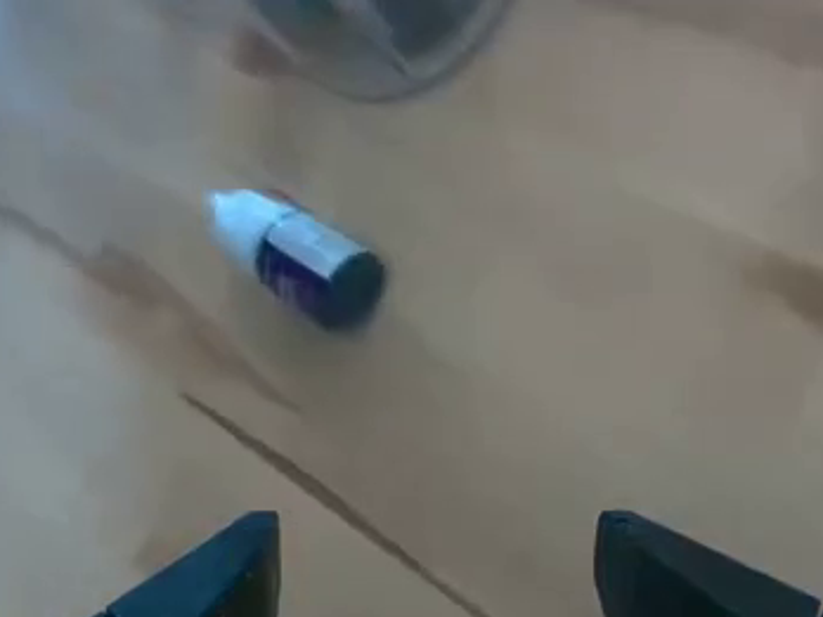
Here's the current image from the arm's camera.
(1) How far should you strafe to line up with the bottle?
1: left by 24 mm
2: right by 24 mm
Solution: 1
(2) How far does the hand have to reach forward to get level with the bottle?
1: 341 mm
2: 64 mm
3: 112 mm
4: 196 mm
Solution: 2
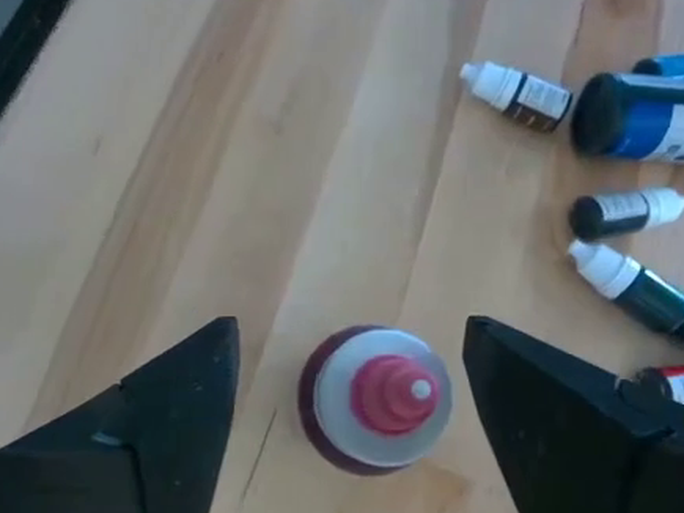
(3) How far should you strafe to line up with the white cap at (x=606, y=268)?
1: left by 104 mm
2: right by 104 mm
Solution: 2
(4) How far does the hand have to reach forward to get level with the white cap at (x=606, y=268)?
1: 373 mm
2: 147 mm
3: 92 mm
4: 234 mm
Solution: 3
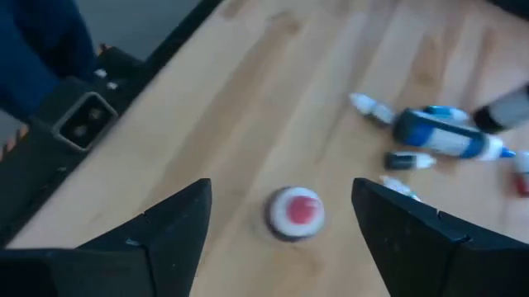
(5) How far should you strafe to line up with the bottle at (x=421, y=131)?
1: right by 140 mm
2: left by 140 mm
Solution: 1
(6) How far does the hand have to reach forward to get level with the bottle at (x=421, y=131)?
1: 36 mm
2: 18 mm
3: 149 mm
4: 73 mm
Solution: 3
